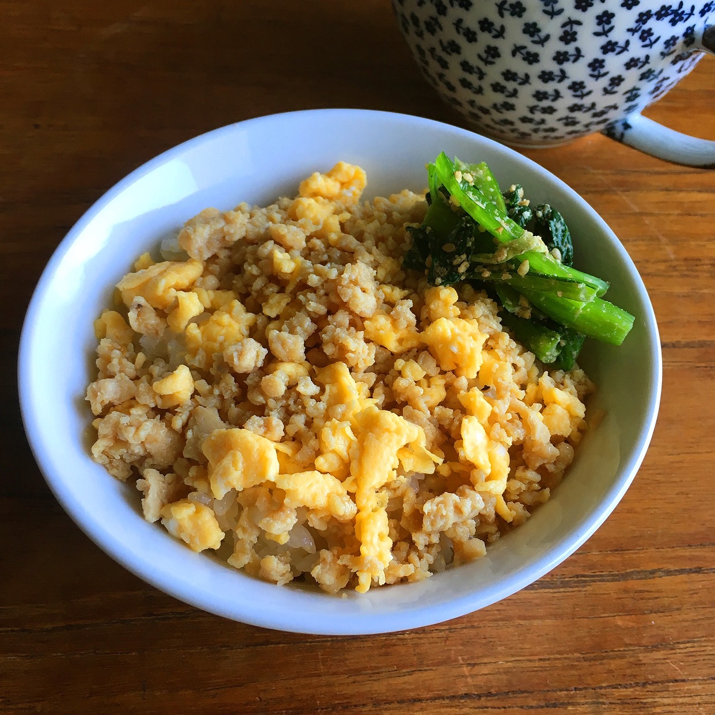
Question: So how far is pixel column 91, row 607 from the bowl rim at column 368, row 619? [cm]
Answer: Close to 7.9 centimeters.

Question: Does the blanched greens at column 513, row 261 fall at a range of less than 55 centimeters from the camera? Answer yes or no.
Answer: yes

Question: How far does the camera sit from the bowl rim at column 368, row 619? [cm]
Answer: Looks like 22.1 centimeters.

